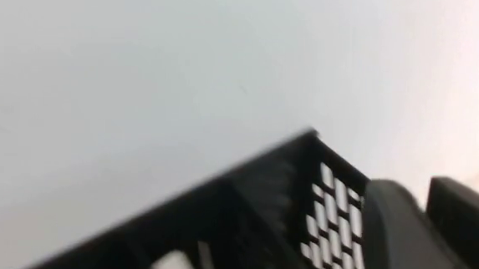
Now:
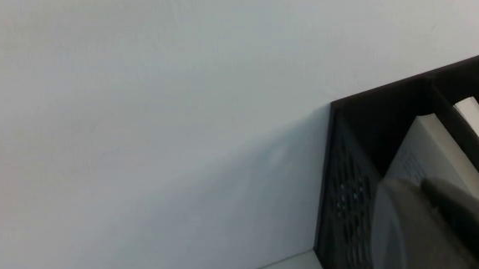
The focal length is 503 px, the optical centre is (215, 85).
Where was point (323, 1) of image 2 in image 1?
out of view
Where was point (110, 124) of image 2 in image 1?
out of view
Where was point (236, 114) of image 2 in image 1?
out of view
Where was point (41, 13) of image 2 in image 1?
out of view
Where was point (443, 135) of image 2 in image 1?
out of view
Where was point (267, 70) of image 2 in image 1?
out of view
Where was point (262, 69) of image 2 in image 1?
out of view
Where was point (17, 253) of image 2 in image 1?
out of view
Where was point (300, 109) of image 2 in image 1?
out of view
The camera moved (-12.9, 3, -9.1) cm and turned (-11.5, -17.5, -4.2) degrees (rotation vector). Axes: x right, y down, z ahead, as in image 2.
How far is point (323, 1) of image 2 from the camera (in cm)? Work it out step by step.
In image 1: out of view, so can't triangulate
Estimated depth: about 34.5 cm
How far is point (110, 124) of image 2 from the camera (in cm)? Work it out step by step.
In image 1: out of view, so can't triangulate
Estimated depth: about 35.4 cm
